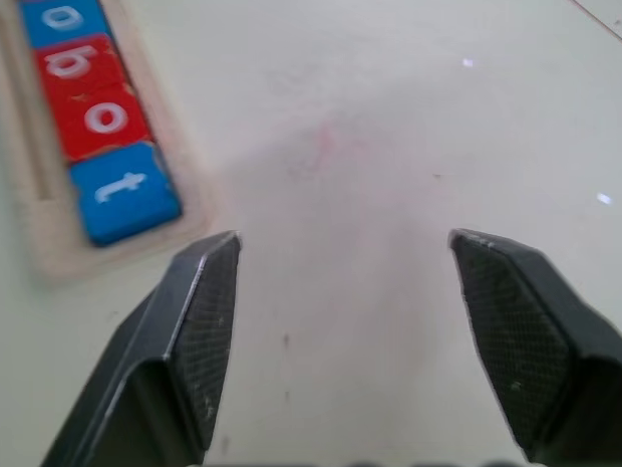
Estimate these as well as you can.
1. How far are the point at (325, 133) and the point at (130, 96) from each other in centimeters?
Somewhere around 8 centimeters.
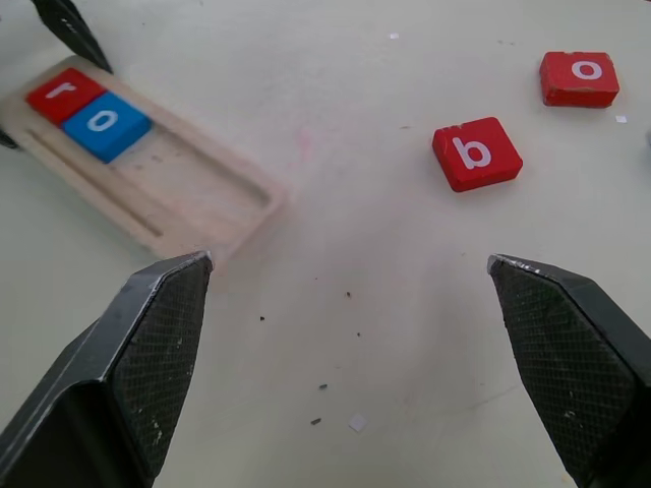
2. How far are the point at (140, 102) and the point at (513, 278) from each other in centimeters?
Somewhere around 21 centimeters.
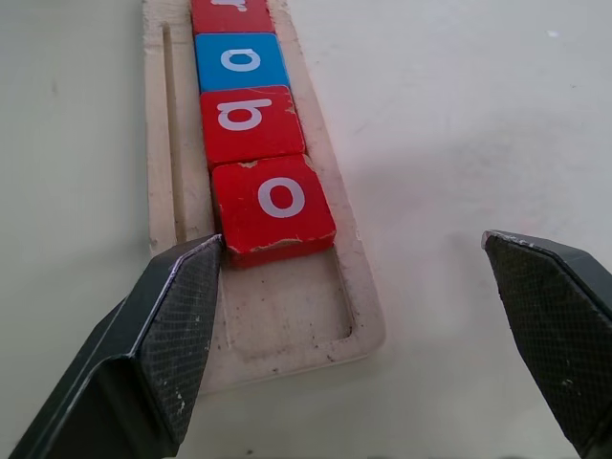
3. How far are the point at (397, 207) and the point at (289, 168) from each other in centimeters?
Somewhere around 4 centimeters.
